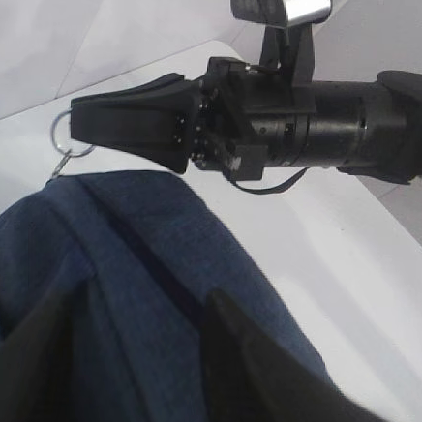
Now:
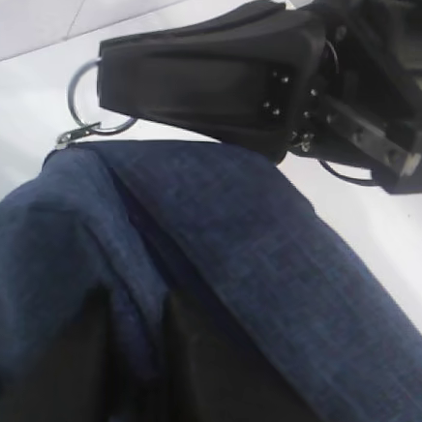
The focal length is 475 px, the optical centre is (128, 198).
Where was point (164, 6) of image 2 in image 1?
[134, 68]
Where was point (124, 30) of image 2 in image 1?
[102, 88]
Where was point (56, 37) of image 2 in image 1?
[49, 96]
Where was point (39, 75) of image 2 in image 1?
[37, 125]
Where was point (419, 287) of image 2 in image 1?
[353, 286]
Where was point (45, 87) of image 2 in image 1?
[41, 134]
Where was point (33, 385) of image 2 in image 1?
on the gripper
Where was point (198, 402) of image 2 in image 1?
on the gripper
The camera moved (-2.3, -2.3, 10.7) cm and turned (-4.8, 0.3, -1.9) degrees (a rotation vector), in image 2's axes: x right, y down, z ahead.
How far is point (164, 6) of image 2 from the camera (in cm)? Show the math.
Match in image 1: (134, 68)
Lens distortion: small
Corrected for the turn = (134, 68) rotated by (4.8, -0.3, 1.9) degrees = (137, 24)
Disparity in x = 137 - 164 = -27 px
Pixels from centre = 137 - 128 = 9 px
Depth = (focal length × move right - pixels from centre × move ahead) / disparity = (475 × (-2.3) - 9 × 10.7) / (-27) = (-1092.5 - 96.3) / (-27) = -1188.8 / (-27) = 44.0 cm
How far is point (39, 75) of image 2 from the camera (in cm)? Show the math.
Match in image 1: (37, 125)
Lens distortion: small
Corrected for the turn = (37, 125) rotated by (4.8, -0.3, 1.9) degrees = (36, 80)
Disparity in y = 80 - 75 = 5 px, too small to triangulate
Depth by eye ≈ 35.4 cm
